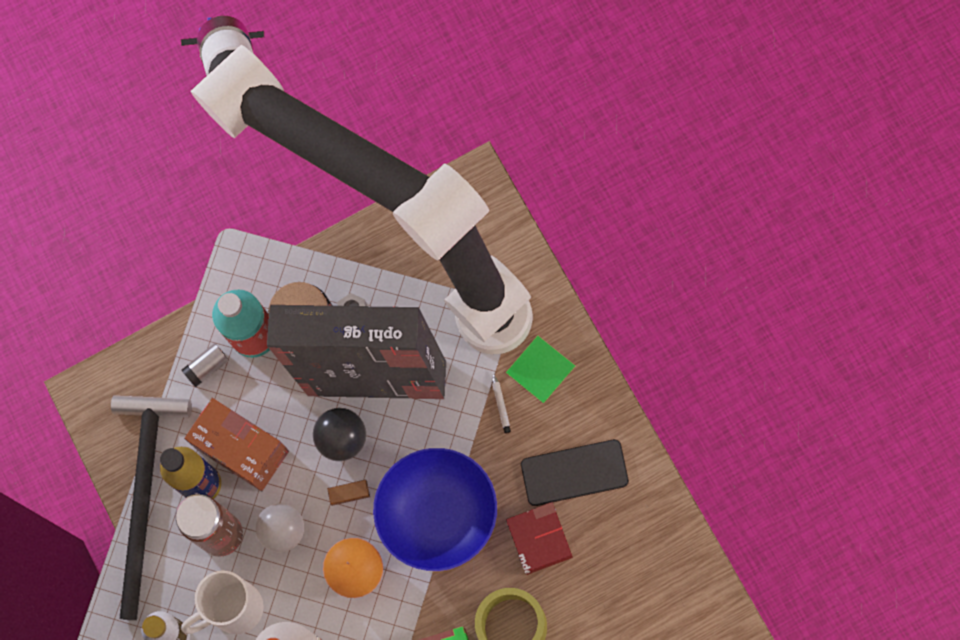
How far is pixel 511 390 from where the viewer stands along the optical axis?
10.201 feet

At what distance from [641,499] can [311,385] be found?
1.573ft

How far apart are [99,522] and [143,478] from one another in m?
0.94

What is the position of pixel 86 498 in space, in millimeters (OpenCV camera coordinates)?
(-711, 323, 4026)

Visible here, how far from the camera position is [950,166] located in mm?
4011

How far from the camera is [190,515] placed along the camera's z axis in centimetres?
295.6

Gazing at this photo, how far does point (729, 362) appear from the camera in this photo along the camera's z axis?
396.2 cm

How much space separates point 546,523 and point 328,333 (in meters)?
0.42

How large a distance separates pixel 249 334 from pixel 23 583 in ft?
2.03

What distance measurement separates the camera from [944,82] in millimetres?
4053

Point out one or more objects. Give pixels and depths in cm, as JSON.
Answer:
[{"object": "phone", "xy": [574, 472], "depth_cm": 306.1}, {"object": "block", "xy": [348, 492], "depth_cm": 308.1}]

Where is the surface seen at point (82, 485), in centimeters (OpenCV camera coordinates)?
(-71.9, 30.0, 403.3)

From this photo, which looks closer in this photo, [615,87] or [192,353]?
[192,353]

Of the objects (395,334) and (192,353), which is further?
(192,353)

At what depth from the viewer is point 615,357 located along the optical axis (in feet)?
13.08

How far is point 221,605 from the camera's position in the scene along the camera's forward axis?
3.07m

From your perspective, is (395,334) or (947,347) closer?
(395,334)

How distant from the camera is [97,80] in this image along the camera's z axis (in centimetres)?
423.8
